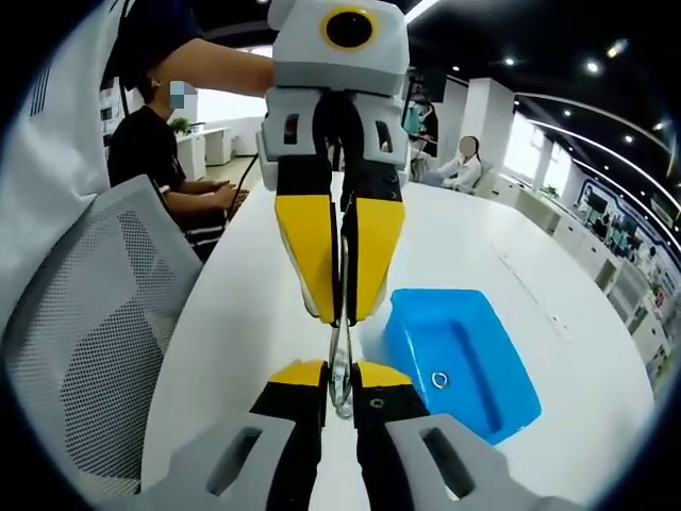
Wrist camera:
**Pixel [193, 152] is how far from the camera? A rough figure will do. Use a full sentence.**
The depth at pixel [193, 152] is 244 cm.

**Compute the depth of pixel [419, 132] in camera coordinates. A rough figure will do. Use a full sentence.**
The picture puts pixel [419, 132] at a depth of 189 cm.

**Please report the distance between the lens and pixel [359, 298]. A rough figure will do. Use a full sentence.**
Measured from the camera, pixel [359, 298] is 8 cm away.

**How much farther into the scene does pixel [384, 360] lie than pixel [311, 226]? A rough figure will do. Use a full sentence.**
Along the optical axis, pixel [384, 360] is offset behind pixel [311, 226] by 13 cm.

**What distance separates pixel [453, 166] from the camera? A rough figure will do. Use a full sentence.**
From the lens, pixel [453, 166] is about 201 cm away.

